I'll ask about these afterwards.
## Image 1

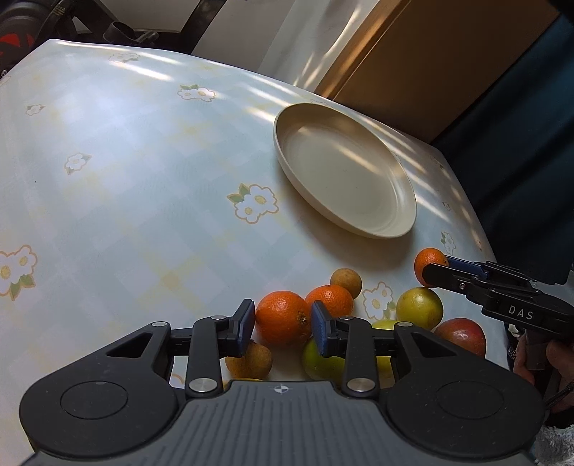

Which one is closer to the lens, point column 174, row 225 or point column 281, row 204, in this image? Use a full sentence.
Checking point column 174, row 225 against point column 281, row 204, the one with less depth is point column 174, row 225.
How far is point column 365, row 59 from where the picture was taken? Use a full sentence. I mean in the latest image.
The camera sees point column 365, row 59 at a depth of 37.4 cm.
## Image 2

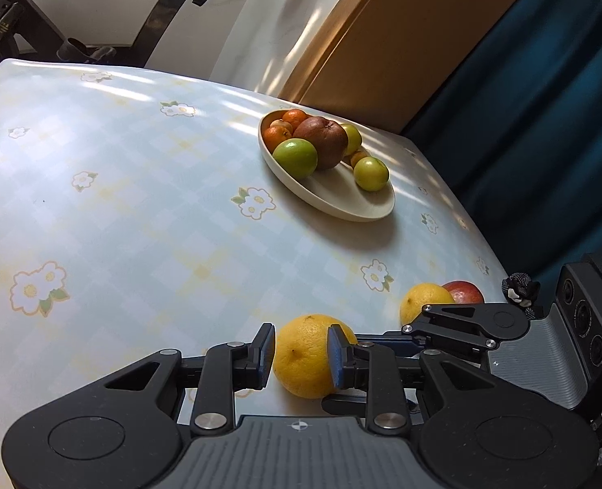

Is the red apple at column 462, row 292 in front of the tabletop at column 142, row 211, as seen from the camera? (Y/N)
N
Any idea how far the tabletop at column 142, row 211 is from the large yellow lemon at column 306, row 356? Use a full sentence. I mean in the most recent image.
The vector from the tabletop at column 142, row 211 to the large yellow lemon at column 306, row 356 has a length of 16.9 cm.
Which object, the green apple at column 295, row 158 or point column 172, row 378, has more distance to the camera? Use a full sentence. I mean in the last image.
Given the green apple at column 295, row 158 and point column 172, row 378, the farther one from the lens is the green apple at column 295, row 158.
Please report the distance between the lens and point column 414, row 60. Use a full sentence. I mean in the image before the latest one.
The range from the camera to point column 414, row 60 is 36.8 cm.
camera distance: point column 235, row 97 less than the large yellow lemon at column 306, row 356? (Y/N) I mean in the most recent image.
N
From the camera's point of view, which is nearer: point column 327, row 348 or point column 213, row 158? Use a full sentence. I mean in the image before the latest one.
Comparing how far point column 327, row 348 and point column 213, row 158 are from the camera, the nearer is point column 327, row 348.
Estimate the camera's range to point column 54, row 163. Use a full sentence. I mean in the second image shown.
Point column 54, row 163 lies at roughly 19.6 cm from the camera.
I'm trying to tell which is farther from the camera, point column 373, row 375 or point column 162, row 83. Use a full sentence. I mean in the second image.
Of the two, point column 373, row 375 and point column 162, row 83, the farther is point column 162, row 83.
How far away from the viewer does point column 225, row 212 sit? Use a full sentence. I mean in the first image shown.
The depth of point column 225, row 212 is 21.2 cm.
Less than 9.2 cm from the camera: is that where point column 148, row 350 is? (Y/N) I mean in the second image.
N
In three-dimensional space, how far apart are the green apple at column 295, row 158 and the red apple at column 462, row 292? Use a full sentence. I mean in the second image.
The vector from the green apple at column 295, row 158 to the red apple at column 462, row 292 has a length of 23.2 cm.
